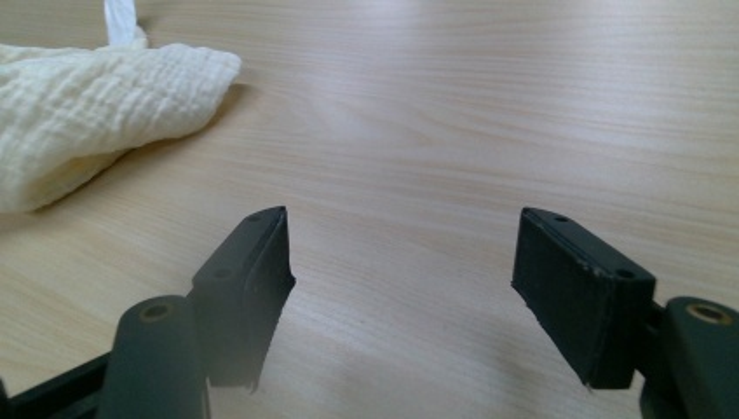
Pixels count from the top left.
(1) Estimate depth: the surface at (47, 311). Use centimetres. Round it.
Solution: approx. 16 cm
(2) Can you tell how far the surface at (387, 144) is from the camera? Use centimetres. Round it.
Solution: approx. 19 cm
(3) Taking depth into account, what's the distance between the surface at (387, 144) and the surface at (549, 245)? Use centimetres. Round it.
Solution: approx. 12 cm
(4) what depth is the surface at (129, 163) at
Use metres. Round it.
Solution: approx. 0.21 m
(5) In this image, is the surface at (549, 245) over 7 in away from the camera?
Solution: no
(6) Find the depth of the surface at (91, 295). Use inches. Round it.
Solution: approx. 6 in
